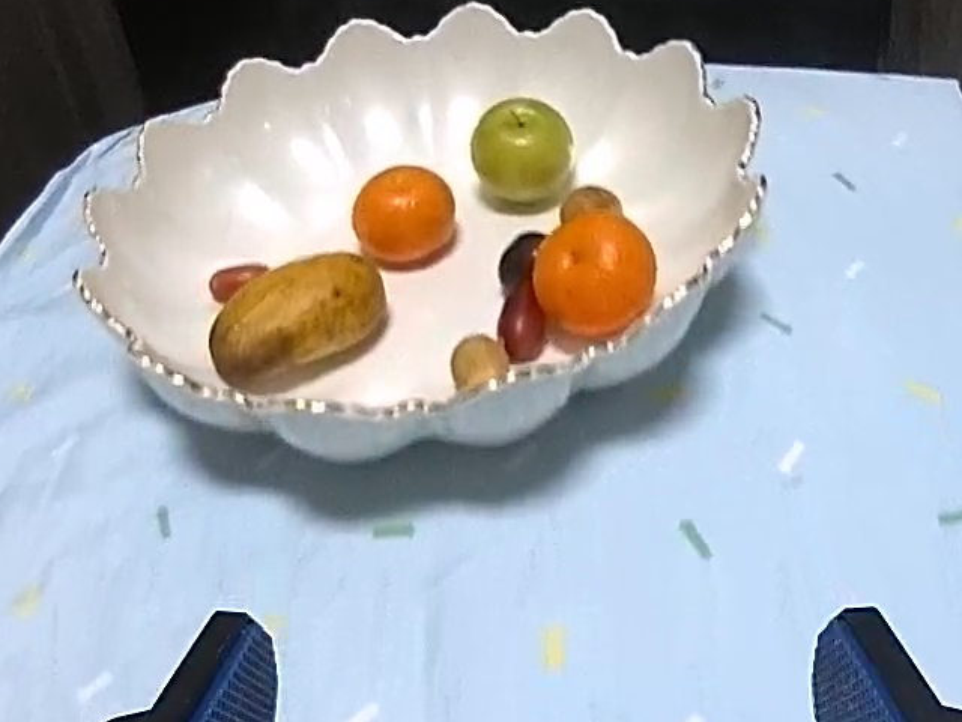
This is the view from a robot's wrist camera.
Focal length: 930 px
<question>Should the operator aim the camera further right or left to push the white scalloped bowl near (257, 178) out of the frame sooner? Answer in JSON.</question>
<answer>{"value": "right"}</answer>
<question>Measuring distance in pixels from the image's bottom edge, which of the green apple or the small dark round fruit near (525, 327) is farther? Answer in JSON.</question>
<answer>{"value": "the green apple"}</answer>
